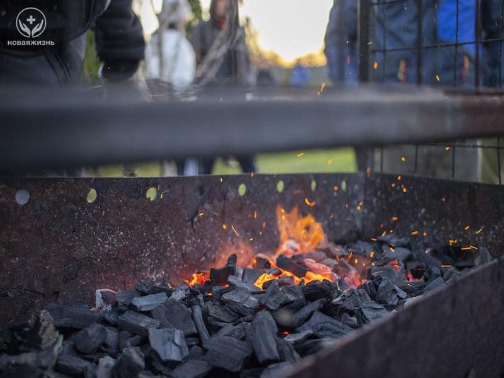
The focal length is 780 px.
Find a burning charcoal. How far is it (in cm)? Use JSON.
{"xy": [264, 337], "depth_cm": 108.2}
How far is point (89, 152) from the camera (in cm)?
69.7
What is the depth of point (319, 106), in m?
0.75
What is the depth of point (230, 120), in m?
0.72
